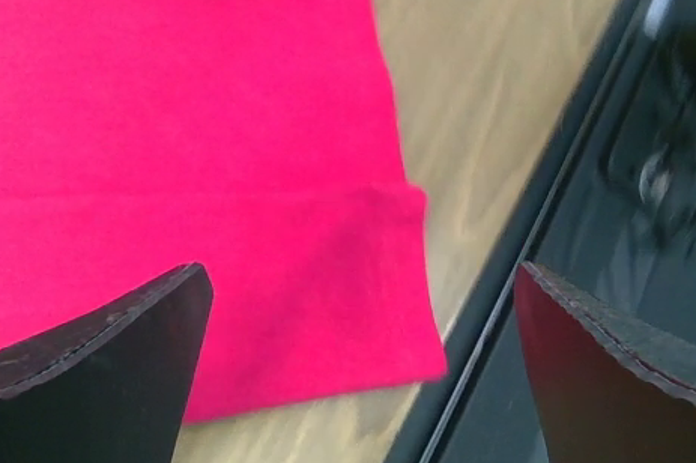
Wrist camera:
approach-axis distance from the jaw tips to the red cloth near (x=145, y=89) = 11 centimetres
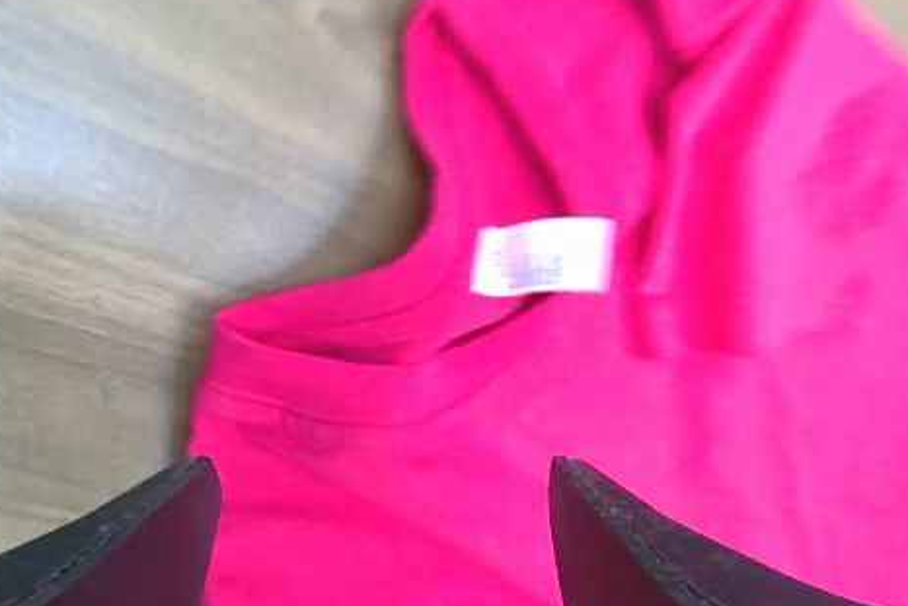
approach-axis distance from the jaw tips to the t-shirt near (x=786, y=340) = 16 centimetres
